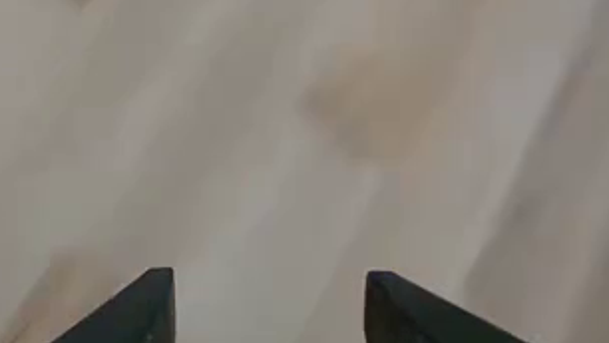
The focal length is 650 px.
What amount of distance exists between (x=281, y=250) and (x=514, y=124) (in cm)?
11.6

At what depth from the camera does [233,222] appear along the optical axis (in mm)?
232

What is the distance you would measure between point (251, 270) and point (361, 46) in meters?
0.10

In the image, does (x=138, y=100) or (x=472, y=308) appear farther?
(x=472, y=308)

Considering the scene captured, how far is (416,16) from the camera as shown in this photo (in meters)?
0.28

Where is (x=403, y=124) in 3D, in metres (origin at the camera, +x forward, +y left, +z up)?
(0.265, -0.038, 0.018)

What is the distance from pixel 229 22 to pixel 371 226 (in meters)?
0.10

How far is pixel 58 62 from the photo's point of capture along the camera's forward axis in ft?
0.74

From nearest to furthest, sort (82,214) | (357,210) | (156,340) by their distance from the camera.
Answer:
(156,340)
(82,214)
(357,210)

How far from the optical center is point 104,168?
222 millimetres

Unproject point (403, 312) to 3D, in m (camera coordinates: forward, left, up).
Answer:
(0.090, -0.013, -0.019)

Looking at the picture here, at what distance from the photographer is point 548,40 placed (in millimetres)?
299

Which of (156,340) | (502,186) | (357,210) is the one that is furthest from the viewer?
(502,186)

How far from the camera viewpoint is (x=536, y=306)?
262mm

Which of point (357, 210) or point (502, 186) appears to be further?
point (502, 186)

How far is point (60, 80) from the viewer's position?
22.4cm

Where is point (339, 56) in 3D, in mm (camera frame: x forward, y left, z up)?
(263, -13, 46)

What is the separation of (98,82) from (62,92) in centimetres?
1.3

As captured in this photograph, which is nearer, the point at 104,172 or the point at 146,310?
the point at 146,310

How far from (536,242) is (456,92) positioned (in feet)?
0.22

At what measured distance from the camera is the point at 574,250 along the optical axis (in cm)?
27.4

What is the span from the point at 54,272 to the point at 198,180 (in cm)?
6.0

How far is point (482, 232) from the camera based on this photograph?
26.3 cm
